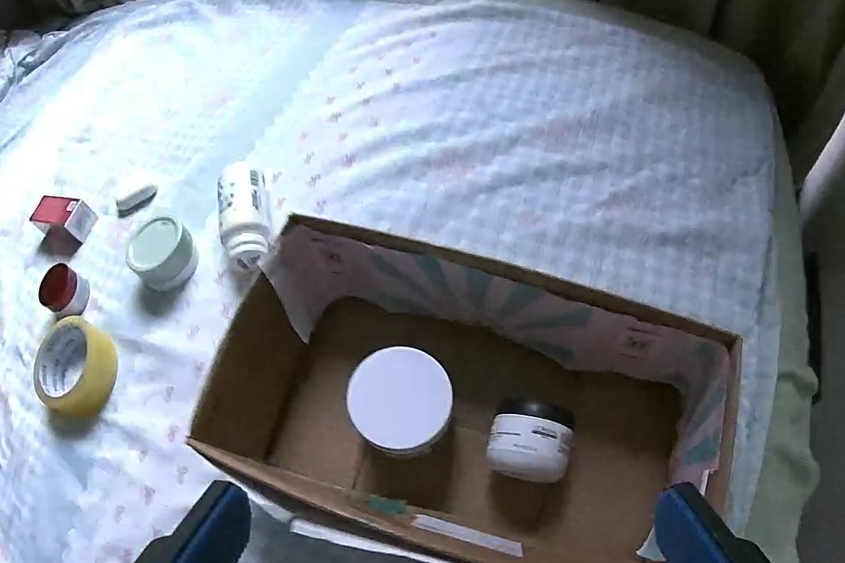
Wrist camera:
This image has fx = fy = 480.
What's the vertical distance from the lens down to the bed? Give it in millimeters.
338

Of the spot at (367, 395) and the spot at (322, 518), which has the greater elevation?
spot at (322, 518)

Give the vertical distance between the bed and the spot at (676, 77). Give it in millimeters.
0

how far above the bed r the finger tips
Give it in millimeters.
205

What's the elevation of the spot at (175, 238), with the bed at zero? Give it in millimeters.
29

